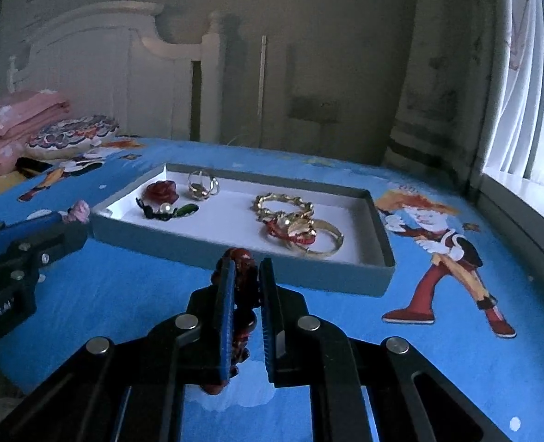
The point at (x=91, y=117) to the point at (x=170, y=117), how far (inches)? roughly 13.0 in
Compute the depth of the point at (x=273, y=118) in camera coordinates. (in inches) roughly 40.5 in
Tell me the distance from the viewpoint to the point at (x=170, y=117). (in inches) roughly 41.9 in
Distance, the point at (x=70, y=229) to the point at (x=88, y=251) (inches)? roughly 5.0 in
